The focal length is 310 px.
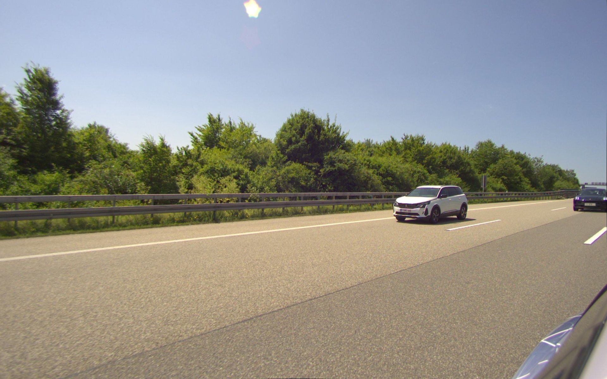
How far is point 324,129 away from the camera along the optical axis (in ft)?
84.5

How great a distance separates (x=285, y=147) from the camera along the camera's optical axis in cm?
2527

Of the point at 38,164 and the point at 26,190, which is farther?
the point at 38,164

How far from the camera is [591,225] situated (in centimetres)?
1271

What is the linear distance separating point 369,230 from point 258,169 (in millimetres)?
13901

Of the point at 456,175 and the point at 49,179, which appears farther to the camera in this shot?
the point at 456,175

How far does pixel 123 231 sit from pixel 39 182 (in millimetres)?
5894

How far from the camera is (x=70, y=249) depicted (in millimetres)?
7468

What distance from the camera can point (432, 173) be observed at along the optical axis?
35997 mm

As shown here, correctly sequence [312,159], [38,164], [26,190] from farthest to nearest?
[312,159] > [38,164] > [26,190]

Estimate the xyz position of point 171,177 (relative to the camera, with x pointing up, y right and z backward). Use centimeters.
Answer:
(43, -713, -1751)

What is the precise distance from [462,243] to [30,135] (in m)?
20.5

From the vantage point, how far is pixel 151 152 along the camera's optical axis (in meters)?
17.0

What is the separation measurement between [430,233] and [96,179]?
48.9 feet

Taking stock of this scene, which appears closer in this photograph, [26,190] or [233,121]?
[26,190]

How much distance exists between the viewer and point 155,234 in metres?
10.0

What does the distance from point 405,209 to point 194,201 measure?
31.1 ft

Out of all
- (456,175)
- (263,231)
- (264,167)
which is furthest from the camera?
(456,175)

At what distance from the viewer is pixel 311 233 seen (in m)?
10.1

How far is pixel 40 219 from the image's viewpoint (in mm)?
9867

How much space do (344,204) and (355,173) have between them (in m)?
7.61

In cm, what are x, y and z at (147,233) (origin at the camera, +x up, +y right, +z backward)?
(-149, -490, -1009)

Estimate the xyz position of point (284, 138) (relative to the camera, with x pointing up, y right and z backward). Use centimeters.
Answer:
(373, -126, -2553)
